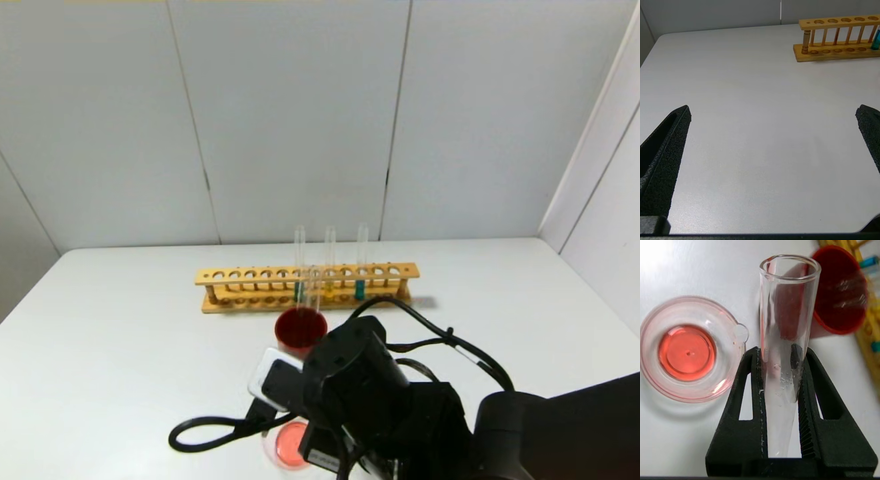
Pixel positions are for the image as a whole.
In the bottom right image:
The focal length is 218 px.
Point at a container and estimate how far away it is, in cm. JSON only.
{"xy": [690, 348], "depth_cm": 21.5}
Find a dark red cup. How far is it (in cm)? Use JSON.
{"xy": [840, 290], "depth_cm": 22.5}
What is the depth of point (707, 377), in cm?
22.3
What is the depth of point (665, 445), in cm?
20.1
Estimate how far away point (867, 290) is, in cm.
21.2
